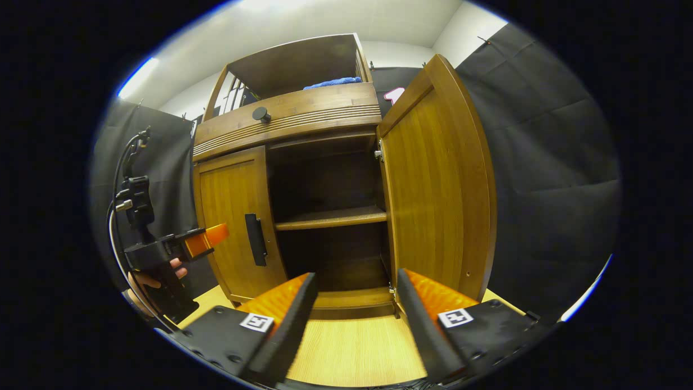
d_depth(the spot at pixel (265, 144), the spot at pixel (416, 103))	231 mm
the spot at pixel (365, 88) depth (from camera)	397 mm
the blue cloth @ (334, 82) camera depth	430 mm
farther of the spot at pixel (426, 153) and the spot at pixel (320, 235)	The spot at pixel (320, 235)
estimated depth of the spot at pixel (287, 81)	711 mm
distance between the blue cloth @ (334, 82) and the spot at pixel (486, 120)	920 mm
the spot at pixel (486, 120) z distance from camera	731 mm
